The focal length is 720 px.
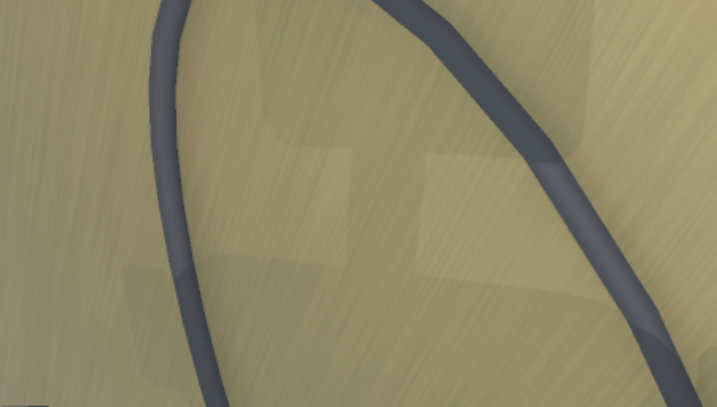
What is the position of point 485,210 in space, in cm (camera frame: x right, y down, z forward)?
(2.5, 0.1, 13.7)

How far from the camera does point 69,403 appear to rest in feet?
0.855

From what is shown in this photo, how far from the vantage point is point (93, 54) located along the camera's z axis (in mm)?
189

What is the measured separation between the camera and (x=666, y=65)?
0.108 meters

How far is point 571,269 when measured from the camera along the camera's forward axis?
0.429ft

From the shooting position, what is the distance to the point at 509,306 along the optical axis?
0.465 feet

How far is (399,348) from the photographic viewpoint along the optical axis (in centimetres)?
16.3

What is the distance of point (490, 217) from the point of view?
13.7 cm

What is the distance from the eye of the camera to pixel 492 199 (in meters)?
0.135

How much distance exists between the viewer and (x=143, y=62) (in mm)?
179
